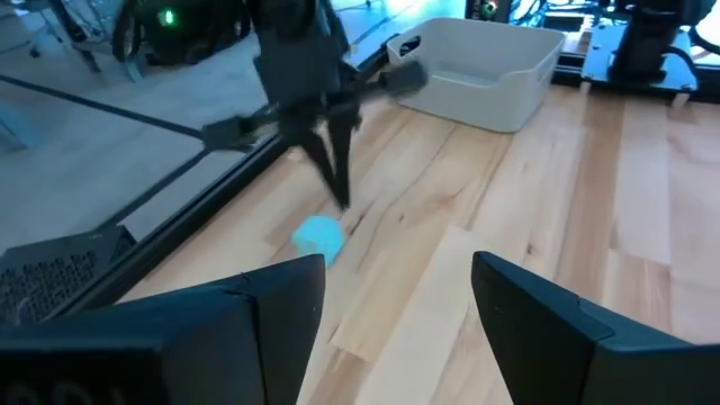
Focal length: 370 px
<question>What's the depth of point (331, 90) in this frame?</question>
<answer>0.248 metres</answer>
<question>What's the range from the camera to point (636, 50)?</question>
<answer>0.456 metres</answer>
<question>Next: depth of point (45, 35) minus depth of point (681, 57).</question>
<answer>2.881 metres</answer>
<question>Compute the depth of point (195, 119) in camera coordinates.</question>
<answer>2.213 metres</answer>
